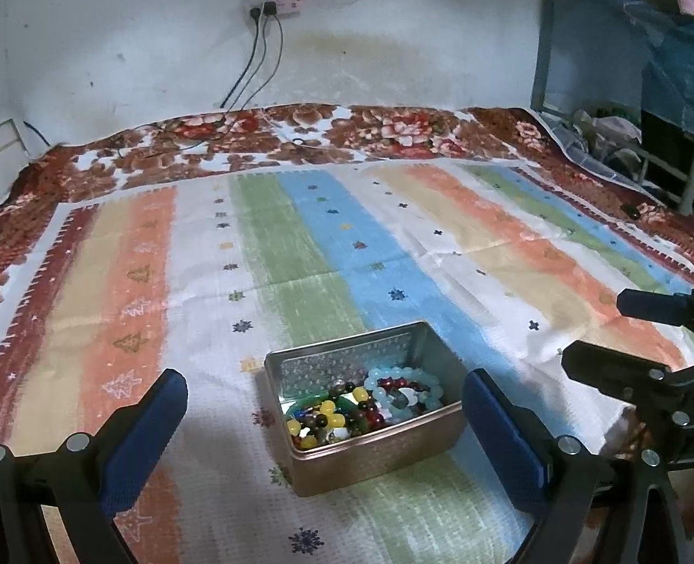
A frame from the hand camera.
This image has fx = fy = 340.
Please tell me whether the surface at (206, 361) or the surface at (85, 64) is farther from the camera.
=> The surface at (85, 64)
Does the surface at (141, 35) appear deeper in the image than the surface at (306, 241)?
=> Yes
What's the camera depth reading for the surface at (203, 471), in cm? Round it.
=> 22 cm
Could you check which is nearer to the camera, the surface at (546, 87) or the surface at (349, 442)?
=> The surface at (349, 442)
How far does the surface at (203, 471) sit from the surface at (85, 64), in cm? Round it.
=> 127 cm
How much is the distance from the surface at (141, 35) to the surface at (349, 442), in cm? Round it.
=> 125 cm
